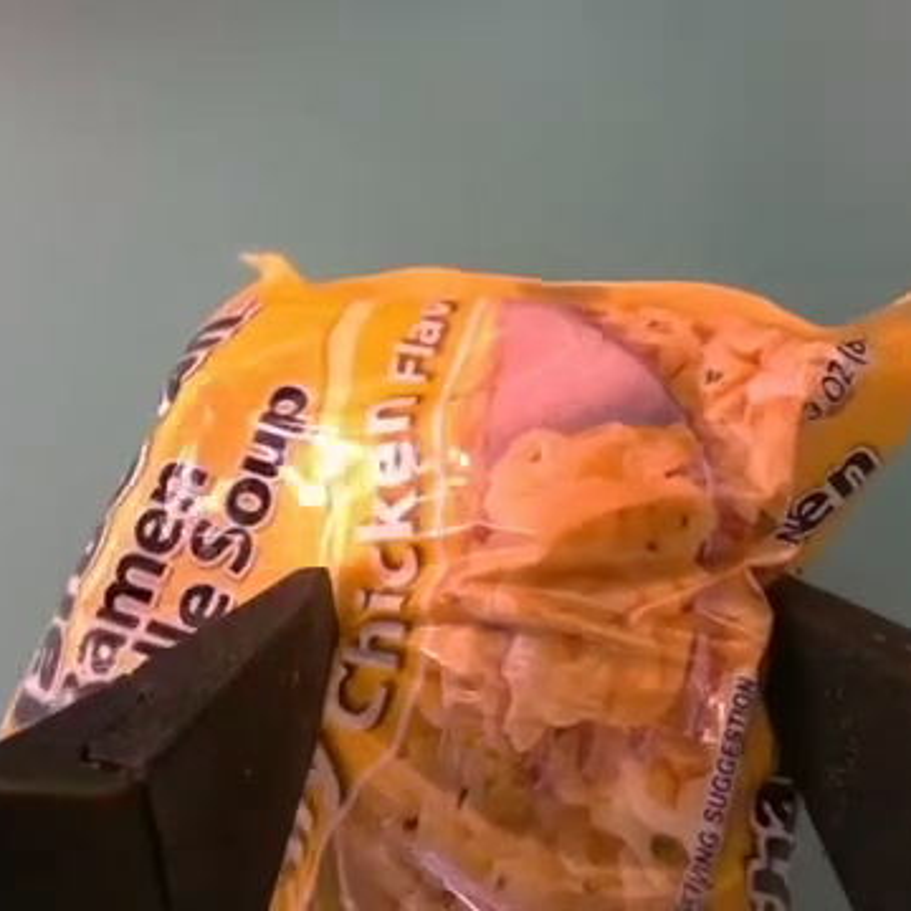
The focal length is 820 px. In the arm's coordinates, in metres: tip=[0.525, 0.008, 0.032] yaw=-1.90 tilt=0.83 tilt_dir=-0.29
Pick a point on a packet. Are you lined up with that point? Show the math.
Packet: at (512, 482)
Where the gripper would land if lowered straight down: (543, 606)
Offset right in the picture ~ -0.004 m
Offset up in the picture ~ 0.006 m
Picture right, in the arm's axes = (cos(yaw), sin(yaw)) = (cos(-1.90), sin(-1.90)) = (-0.323, -0.946)
Picture up, in the arm's axes = (-sin(yaw), cos(yaw)) = (0.946, -0.323)
Move = offset right * picture right + offset up * picture up = -0.004 * (-0.323, -0.946) + 0.006 * (0.946, -0.323) = (0.007, 0.002) m
New position = tip + move = (0.525, 0.008) + (0.007, 0.002) = (0.532, 0.010) m
Distance to move = sqrt(0.007**2 + 0.002**2) = 0.007 m
Lined up (within 0.02 m)? 0.007 < 0.02, so yes
